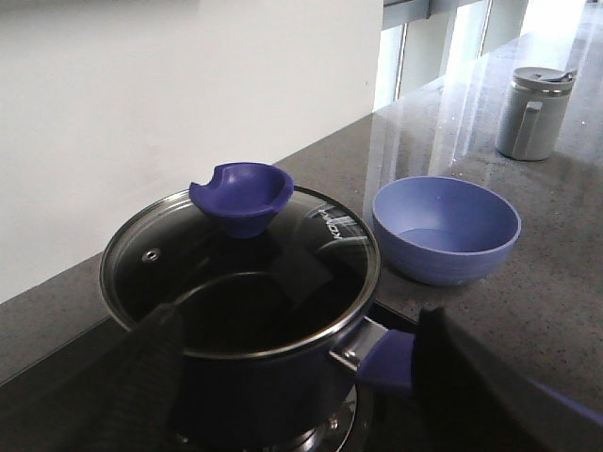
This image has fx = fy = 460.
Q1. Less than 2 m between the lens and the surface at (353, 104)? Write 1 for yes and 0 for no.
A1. 1

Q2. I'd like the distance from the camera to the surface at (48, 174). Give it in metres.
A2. 0.443 m

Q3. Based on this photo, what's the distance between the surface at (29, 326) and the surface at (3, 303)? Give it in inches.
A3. 1.8 in

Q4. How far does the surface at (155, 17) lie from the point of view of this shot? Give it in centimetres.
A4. 46.6 cm

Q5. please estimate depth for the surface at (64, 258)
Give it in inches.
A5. 19.5 in

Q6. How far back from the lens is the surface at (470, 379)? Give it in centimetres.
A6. 7.9 cm

